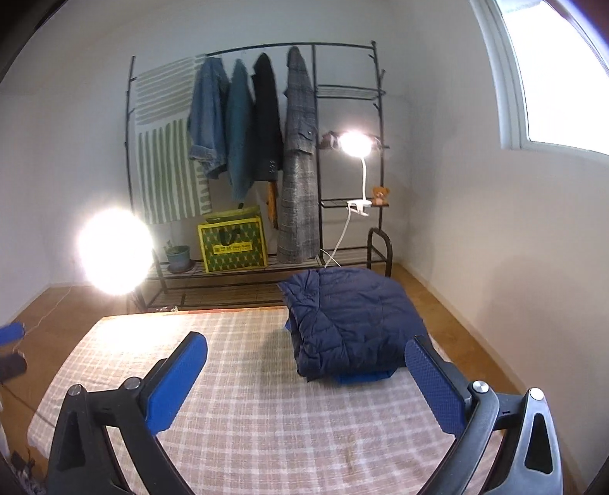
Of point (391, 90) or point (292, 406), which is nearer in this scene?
point (292, 406)

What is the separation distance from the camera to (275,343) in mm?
588

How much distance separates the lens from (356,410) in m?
0.387

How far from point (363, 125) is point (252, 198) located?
30.39 inches

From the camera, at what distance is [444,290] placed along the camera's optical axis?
1.243 meters

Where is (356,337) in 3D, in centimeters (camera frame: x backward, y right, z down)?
(-43.7, 10.1, 17.5)

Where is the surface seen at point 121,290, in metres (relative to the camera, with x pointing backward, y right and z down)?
(-0.750, -0.737, 0.160)

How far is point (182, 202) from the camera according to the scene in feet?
3.758

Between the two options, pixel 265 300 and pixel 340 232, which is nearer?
pixel 265 300

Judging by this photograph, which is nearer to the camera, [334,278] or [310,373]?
[310,373]

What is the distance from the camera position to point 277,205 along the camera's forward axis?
1.150 metres

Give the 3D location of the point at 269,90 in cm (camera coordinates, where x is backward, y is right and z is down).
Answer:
(-83.2, -14.4, -65.4)

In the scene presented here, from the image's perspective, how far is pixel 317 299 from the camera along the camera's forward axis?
56.6 centimetres

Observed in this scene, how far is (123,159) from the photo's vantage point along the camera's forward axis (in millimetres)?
1067

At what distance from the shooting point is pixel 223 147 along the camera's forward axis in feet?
2.958

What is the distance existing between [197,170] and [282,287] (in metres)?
0.853

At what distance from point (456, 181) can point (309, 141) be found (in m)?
0.821

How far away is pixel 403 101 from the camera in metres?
1.405

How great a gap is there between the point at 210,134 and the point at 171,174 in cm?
41.5

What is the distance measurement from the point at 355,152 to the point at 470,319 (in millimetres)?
999

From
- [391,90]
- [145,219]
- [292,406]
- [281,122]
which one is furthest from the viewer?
[391,90]

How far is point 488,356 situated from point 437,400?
1184 mm

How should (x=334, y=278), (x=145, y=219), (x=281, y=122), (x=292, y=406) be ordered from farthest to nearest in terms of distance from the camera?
1. (x=145, y=219)
2. (x=281, y=122)
3. (x=334, y=278)
4. (x=292, y=406)
